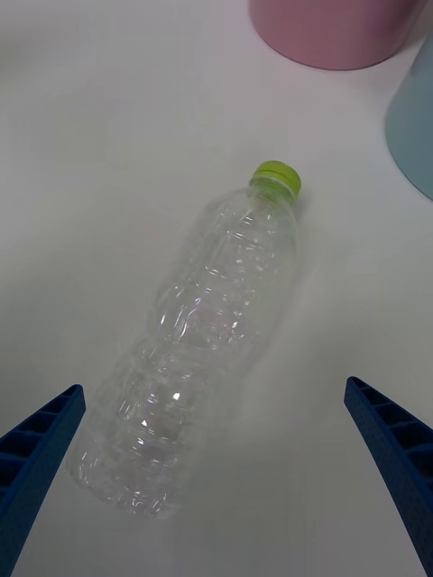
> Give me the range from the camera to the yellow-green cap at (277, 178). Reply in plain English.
Close to 21.3cm.
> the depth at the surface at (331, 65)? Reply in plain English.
It's roughly 29.4cm from the lens.
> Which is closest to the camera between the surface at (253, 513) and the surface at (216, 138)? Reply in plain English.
Closer: the surface at (253, 513)
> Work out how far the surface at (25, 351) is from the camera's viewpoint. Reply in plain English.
I'd say 22.6cm.
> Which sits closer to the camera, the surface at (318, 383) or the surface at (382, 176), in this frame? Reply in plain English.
The surface at (318, 383), by the look of it.
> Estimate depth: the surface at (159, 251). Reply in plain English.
Its depth is about 24.7cm.
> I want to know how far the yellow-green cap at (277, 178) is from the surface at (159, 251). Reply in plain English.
approx 9.3cm
